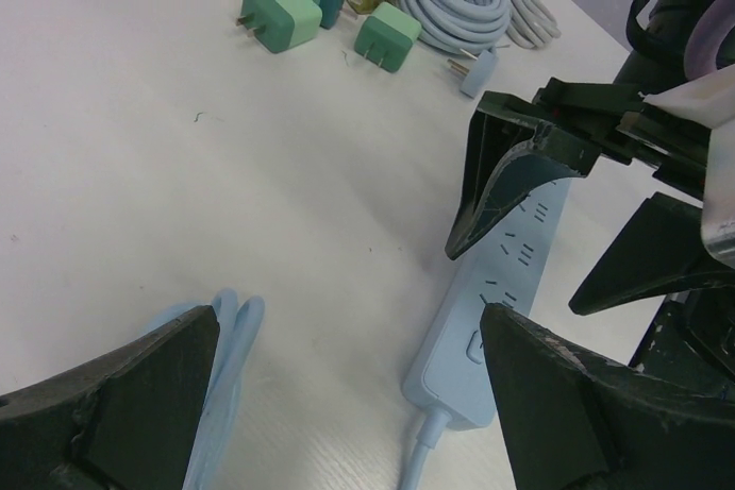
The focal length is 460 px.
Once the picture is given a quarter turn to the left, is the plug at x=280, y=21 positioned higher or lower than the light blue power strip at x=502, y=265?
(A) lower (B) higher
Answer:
A
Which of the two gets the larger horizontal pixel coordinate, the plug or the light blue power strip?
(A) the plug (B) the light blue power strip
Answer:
B
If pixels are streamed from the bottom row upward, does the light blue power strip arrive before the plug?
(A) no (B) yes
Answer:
B
